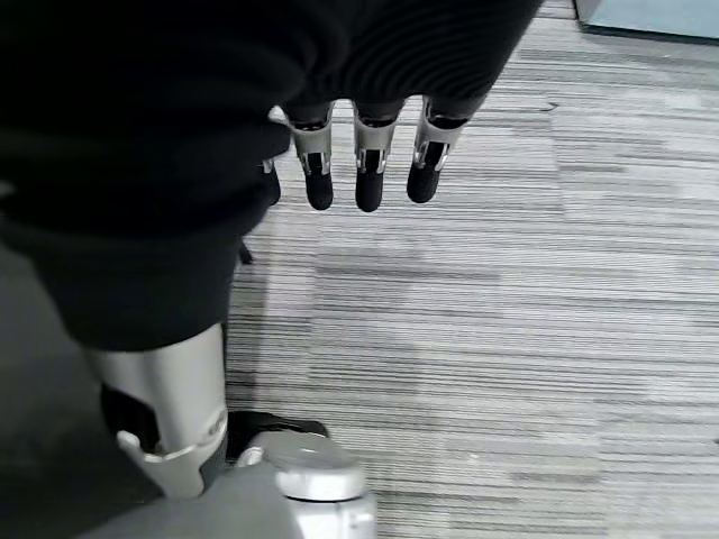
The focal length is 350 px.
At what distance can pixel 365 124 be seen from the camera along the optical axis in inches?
6.05

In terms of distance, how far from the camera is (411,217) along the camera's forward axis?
25.47 inches

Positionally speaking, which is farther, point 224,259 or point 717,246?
point 717,246

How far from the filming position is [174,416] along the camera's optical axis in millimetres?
76

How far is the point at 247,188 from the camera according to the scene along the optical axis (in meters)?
0.063

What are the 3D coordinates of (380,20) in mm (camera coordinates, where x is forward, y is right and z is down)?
(68, 7, -50)

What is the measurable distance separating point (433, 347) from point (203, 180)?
1.855 ft

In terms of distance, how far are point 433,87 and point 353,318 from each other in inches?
20.25

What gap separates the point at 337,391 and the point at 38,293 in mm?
444

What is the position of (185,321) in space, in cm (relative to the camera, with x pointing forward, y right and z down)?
(6.4, -2.8, 0.6)

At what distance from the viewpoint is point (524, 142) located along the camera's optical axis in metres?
0.689

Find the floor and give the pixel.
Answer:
(538, 314)

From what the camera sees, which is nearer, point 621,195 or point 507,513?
point 507,513

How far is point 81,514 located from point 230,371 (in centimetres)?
39.0

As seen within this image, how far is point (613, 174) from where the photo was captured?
66.6 cm

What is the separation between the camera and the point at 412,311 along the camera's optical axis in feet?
1.963

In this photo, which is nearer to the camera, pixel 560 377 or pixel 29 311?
pixel 29 311

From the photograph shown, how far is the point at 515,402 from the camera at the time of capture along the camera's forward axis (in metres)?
0.555
